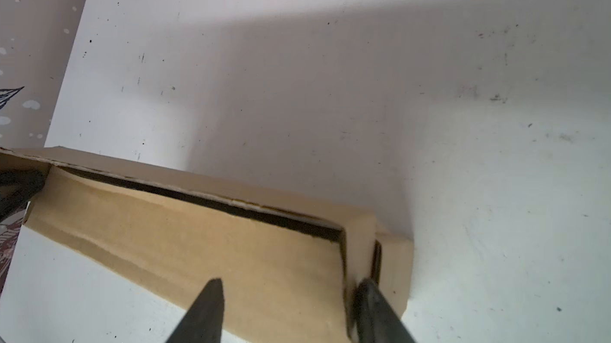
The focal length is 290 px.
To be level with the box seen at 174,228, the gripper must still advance 6 cm.
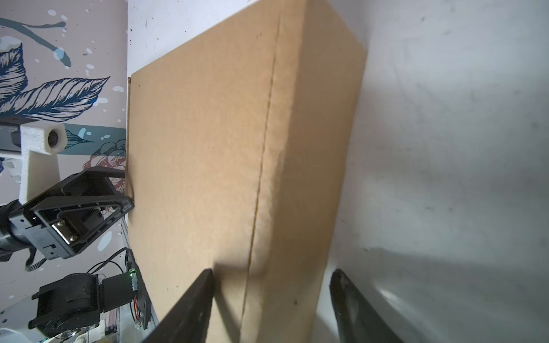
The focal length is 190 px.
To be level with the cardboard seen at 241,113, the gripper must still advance 2 cm.
